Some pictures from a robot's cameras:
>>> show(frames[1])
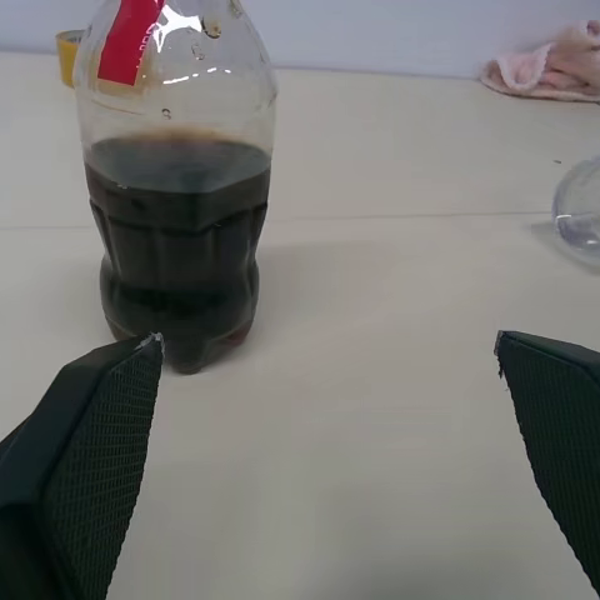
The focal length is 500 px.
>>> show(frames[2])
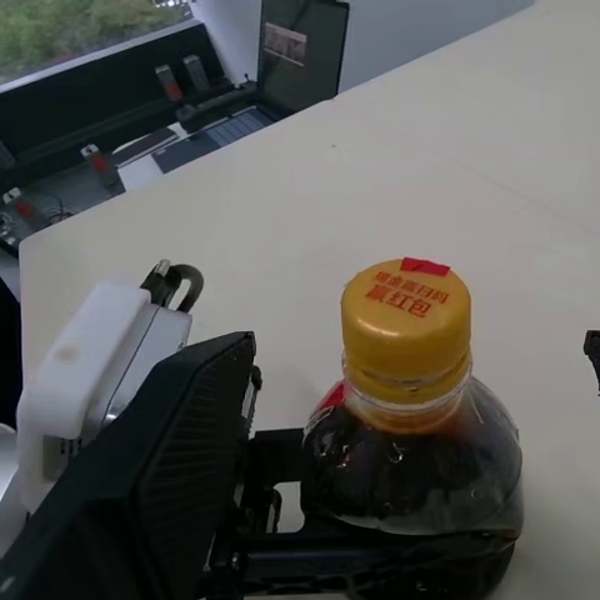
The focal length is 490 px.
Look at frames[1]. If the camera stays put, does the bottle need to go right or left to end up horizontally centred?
right

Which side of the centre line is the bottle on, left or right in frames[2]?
right

